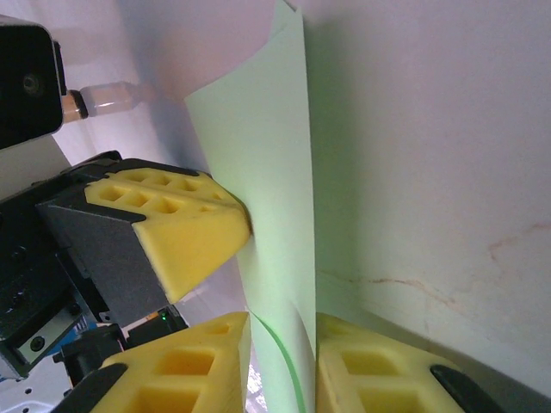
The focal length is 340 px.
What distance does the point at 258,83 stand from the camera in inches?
3.64

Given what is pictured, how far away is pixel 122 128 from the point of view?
1.011 feet

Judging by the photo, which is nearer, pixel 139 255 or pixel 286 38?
pixel 286 38

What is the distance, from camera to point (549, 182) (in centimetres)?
4.6

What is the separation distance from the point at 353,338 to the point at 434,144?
0.044 metres

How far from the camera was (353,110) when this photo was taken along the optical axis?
7.1 centimetres

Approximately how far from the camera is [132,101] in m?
0.237

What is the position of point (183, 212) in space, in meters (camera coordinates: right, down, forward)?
(-0.033, 0.002, 0.124)

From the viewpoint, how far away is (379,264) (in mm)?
82

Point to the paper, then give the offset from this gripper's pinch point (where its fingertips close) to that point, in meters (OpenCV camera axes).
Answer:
(275, 198), offset (-0.001, -0.036, 0.009)

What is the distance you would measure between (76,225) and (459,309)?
0.122 m

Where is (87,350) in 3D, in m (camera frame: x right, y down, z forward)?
(-0.228, 0.176, 0.409)

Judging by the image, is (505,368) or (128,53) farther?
(128,53)

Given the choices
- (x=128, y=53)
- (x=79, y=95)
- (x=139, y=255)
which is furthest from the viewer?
(x=79, y=95)

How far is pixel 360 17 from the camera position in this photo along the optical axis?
0.061 metres

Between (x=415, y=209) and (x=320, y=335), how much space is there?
1.36 inches

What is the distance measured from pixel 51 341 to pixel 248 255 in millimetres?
90

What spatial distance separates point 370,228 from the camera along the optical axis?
8.0 cm
